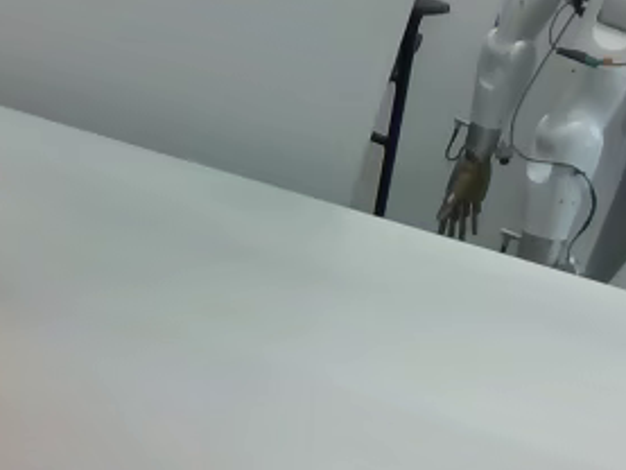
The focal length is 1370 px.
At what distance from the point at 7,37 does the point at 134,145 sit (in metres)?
0.118

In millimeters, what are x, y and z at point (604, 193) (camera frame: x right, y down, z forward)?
(429, -63, 2105)

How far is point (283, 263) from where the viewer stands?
27.56 inches

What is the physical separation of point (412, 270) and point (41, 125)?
0.237m

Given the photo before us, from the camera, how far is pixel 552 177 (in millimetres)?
1929

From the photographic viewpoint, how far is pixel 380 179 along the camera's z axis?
2.805 m

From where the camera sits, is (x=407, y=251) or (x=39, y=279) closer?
(x=39, y=279)

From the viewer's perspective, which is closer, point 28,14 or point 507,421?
point 507,421

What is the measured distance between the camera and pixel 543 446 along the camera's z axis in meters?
0.584

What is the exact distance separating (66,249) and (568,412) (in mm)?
237

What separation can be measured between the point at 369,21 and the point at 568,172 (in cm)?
112.3

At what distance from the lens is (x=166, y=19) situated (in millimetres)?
846

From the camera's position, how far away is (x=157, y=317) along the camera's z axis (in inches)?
23.26

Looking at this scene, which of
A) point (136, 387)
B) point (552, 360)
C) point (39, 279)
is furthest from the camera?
point (552, 360)

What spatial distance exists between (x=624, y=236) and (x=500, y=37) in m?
0.438

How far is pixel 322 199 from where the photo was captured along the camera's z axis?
879 millimetres

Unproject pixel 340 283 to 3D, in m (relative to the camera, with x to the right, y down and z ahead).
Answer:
(0.014, 0.024, 0.695)

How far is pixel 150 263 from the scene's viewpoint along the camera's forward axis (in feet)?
2.128

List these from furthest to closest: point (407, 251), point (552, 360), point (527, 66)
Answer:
point (527, 66) > point (407, 251) > point (552, 360)

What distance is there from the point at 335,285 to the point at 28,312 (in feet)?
0.602

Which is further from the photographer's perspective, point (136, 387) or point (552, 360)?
point (552, 360)

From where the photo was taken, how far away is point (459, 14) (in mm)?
2703

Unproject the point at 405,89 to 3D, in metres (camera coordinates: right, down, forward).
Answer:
(0.179, -0.284, 2.695)
